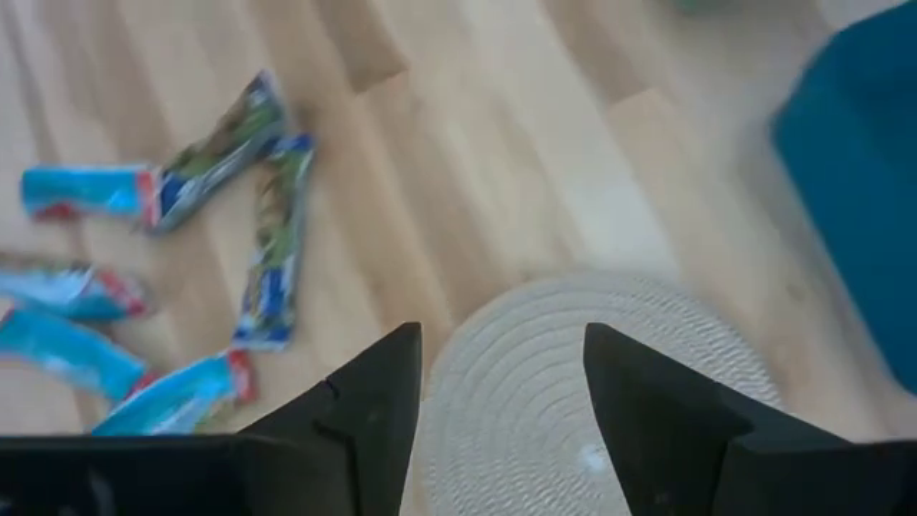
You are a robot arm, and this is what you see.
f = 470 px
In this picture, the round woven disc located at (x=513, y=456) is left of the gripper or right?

Right

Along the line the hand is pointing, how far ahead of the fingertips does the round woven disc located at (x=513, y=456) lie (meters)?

0.10 meters

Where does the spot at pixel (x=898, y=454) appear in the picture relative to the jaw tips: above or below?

Below

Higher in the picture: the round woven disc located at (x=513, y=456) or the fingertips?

The fingertips

